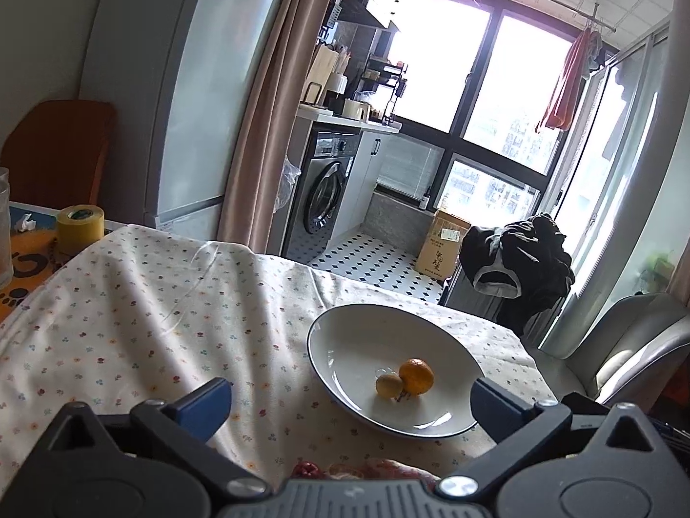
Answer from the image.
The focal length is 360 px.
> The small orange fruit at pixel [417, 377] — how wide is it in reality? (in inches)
Somewhere near 1.3 in.
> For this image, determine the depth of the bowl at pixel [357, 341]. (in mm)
Roughly 426 mm.
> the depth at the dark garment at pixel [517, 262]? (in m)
Estimated at 1.166 m.
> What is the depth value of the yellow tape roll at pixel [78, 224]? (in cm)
Depth: 39.0 cm.
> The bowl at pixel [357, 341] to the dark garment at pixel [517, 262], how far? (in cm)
I get 94.9 cm.
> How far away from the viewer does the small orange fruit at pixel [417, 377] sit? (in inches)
That's 14.3 in.
